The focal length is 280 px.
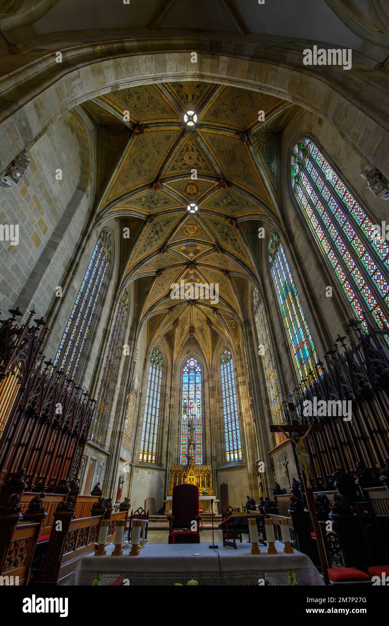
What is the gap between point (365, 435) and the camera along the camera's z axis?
5.76 m

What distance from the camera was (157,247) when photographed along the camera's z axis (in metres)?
16.3

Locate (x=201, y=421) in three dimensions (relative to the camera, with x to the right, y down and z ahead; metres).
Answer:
(0.54, 8.37, 21.83)

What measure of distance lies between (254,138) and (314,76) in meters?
5.35

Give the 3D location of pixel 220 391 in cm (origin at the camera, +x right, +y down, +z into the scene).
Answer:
(210, 622, 2258)

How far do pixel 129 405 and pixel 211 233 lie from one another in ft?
36.6

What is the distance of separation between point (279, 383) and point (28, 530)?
33.0 ft

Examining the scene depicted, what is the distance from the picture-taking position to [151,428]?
20.5 meters

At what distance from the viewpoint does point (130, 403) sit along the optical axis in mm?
17016

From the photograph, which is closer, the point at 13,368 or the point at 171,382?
the point at 13,368

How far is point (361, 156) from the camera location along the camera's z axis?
5.52 meters

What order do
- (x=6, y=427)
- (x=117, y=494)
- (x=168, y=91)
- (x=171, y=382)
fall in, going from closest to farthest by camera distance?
(x=6, y=427) → (x=168, y=91) → (x=117, y=494) → (x=171, y=382)

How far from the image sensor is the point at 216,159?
1258 cm

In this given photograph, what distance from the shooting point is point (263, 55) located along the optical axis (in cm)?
704

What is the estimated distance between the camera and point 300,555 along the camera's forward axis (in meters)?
3.26

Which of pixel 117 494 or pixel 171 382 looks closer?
pixel 117 494

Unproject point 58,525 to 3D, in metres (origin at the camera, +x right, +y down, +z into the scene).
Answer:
(-1.71, 2.68, 3.57)

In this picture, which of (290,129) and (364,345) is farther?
(290,129)

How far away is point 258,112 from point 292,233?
181 inches

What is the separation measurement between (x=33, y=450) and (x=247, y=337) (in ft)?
42.8

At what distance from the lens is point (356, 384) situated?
5.95m

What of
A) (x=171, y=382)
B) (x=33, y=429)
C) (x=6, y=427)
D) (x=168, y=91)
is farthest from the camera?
(x=171, y=382)

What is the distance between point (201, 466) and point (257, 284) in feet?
41.9
